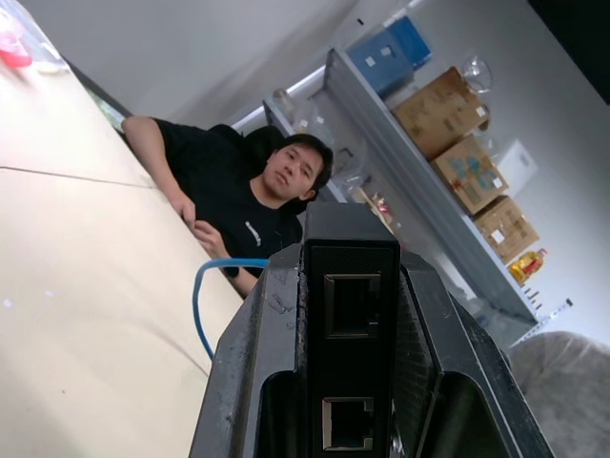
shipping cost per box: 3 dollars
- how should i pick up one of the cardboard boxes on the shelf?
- with both hands, supporting the bottom
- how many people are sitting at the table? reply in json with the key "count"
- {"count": 1}
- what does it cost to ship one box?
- 3 dollars
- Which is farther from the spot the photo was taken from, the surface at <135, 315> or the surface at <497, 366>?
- The surface at <135, 315>.
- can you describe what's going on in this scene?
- the view is tilted, with a black device with two square ports up close in front. someone in a black t-shirt sits at a pale table, facing the camera. behind them is a grey shelf with boxes and other bits on it.
